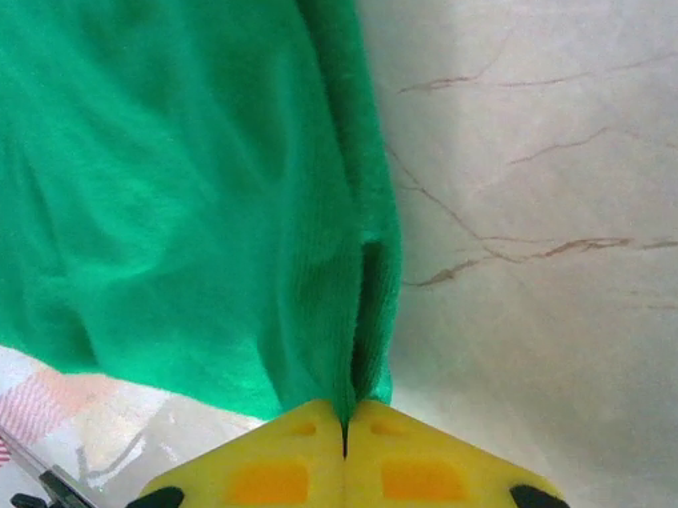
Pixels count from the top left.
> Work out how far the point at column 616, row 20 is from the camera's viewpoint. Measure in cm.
5.5 centimetres
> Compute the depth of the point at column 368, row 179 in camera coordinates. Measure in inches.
3.3 inches
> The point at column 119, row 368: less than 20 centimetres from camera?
yep
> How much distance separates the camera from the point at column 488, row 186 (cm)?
7.4 centimetres
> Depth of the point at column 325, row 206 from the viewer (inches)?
3.3 inches
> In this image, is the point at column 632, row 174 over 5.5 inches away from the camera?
nope
